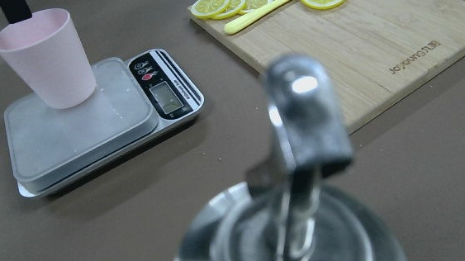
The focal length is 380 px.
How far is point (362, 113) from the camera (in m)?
0.36
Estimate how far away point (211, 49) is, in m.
0.51
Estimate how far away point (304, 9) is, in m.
0.50
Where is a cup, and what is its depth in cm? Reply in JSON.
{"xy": [40, 47], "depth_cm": 34.8}
